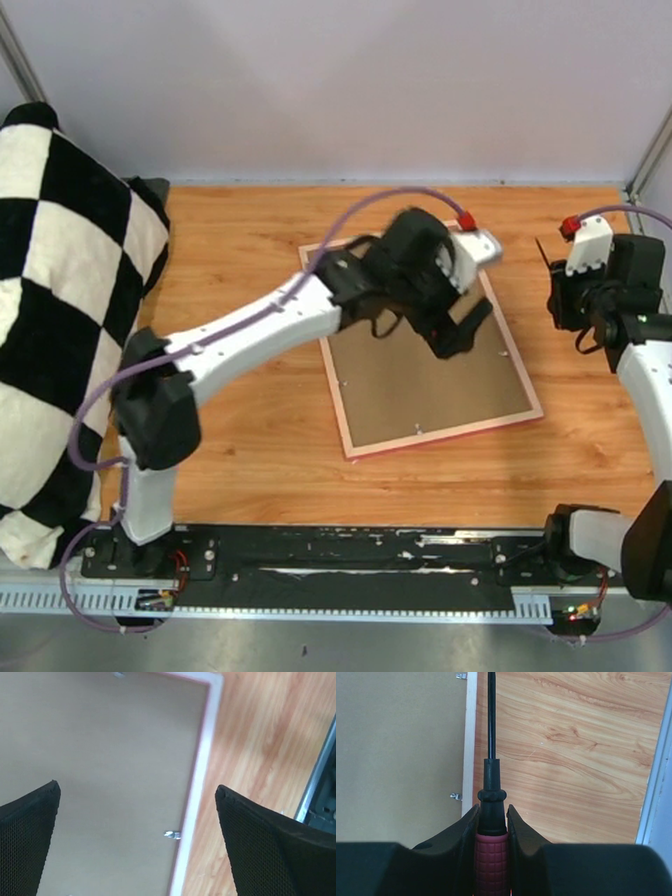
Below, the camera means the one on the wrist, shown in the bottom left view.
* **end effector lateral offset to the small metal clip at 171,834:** right by 4.1 centimeters
